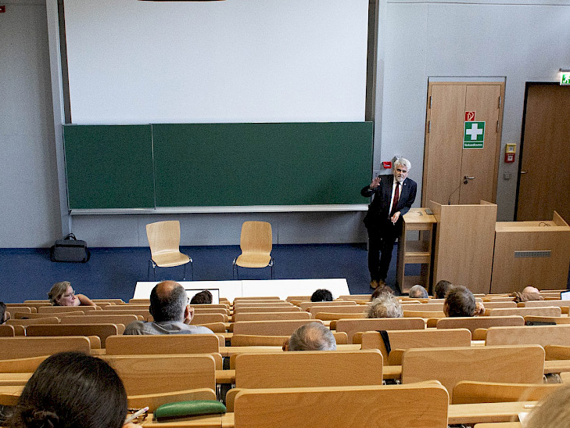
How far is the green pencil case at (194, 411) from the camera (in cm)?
221.5
